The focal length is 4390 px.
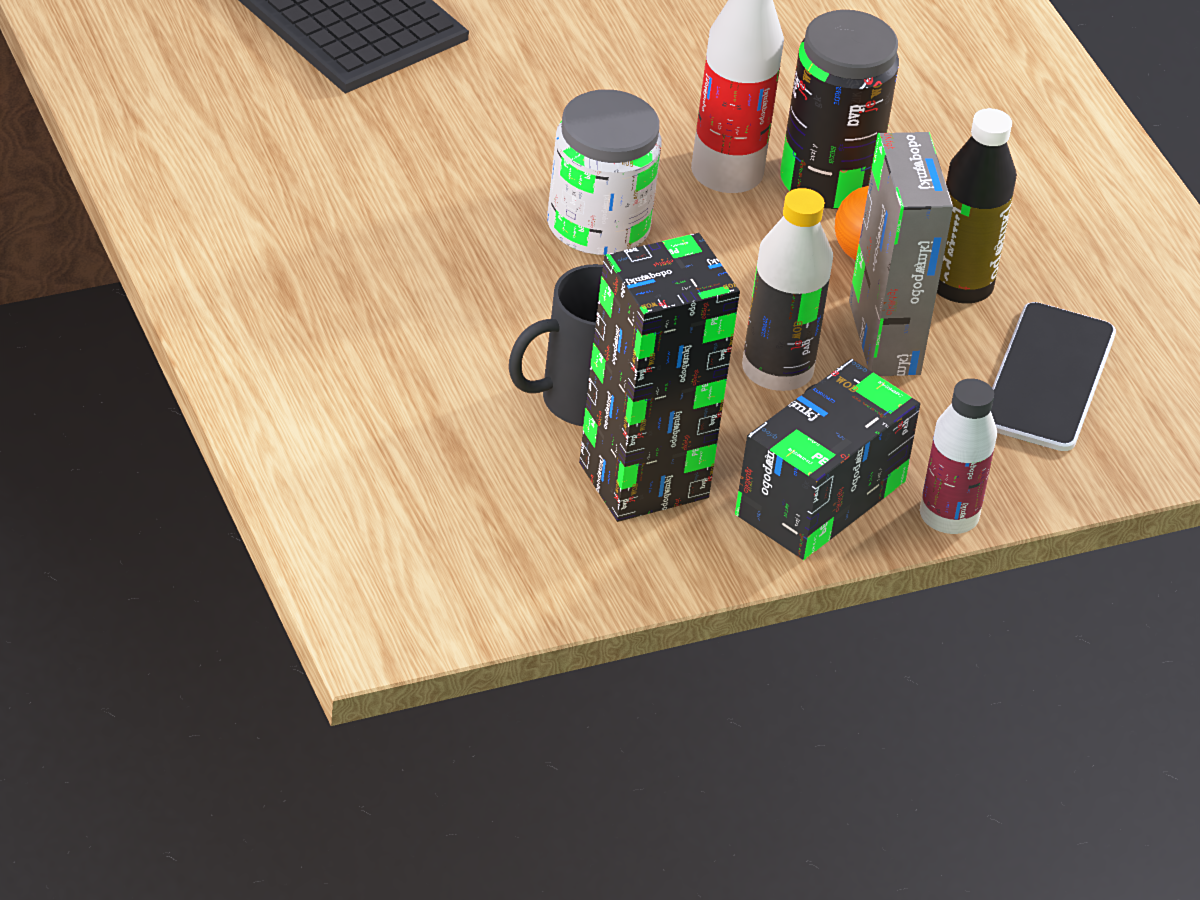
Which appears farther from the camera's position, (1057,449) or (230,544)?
(230,544)

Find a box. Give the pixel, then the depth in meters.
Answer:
(658,375), 3.200 meters

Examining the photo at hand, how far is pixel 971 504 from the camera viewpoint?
3300mm

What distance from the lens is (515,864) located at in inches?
169.02

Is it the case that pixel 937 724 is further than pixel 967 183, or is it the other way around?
pixel 937 724

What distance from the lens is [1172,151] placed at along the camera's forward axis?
17.039 feet

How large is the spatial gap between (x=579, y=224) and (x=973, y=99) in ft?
1.348

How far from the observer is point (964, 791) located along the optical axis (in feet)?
14.494

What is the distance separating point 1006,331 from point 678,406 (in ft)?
1.230

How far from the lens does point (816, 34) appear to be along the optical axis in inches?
137.83

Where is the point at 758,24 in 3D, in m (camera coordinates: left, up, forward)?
(-0.125, 0.337, 3.478)

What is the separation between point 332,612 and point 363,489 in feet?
0.432

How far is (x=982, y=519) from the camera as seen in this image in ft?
10.930

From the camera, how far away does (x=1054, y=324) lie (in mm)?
3490

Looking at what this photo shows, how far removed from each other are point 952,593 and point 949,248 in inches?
46.71

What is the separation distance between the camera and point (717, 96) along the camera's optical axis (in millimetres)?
3523

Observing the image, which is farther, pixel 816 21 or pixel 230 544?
pixel 230 544

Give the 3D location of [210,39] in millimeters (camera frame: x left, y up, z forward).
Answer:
(325, 343, 3668)
